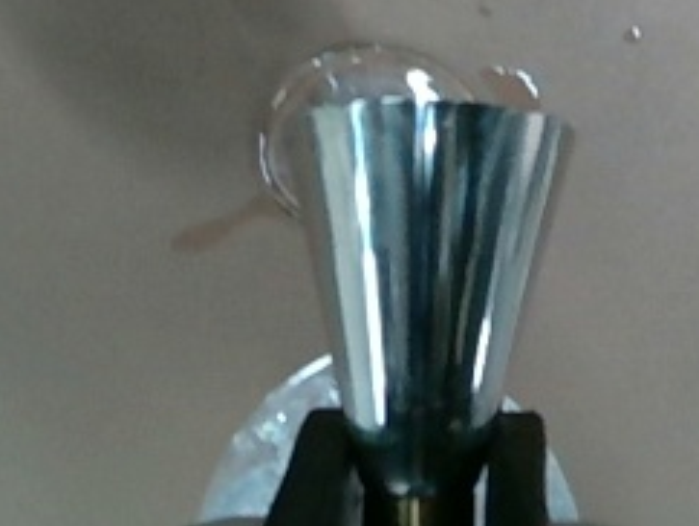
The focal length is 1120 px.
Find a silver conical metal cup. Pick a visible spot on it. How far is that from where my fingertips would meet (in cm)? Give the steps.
Where the fingertips would meet: at (421, 522), depth ≈ 16.4 cm
Silver conical metal cup: at (420, 195), depth ≈ 14.0 cm
Forward = object depth - fingertip depth = 14.0 - 16.4 = -2.4 cm
Right of the fingertips ≈ 0.1 cm
Down from the fingertips ≈ -5.0 cm
Straight-line distance = √(forward² + right² + down²) = √((-2.4)² + 0.1² + (-5.0)²) = 5.5 cm
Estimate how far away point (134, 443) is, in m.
0.396
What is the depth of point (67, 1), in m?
0.299
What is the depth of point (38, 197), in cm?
33.3
